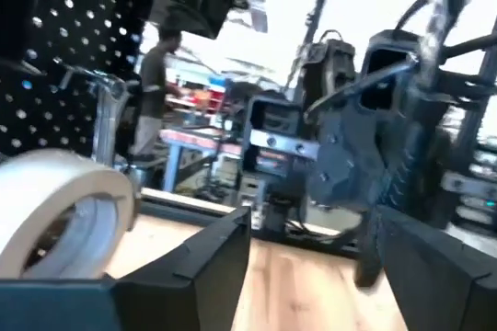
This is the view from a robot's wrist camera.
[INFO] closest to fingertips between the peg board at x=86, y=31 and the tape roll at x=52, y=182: tape roll
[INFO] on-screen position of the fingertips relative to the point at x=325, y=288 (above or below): above
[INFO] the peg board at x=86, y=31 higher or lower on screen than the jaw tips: higher
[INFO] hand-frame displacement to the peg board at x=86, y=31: left 20.6 cm, up 8.2 cm, forward 21.3 cm
